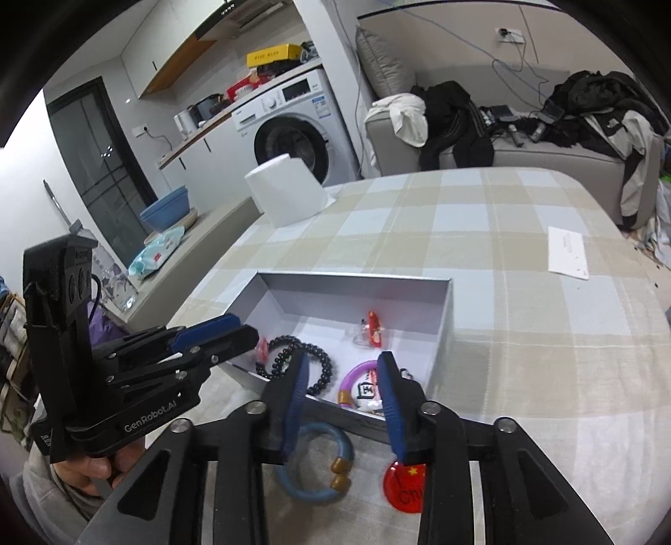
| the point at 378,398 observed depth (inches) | 6.7 |
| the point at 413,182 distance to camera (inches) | 17.2 |
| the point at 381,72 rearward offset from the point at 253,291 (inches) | 24.7 |
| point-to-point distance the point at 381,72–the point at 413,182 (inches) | 36.1 |
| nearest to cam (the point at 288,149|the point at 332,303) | point at 332,303 |
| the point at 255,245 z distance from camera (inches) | 17.9 |
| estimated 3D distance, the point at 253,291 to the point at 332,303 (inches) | 3.1 |
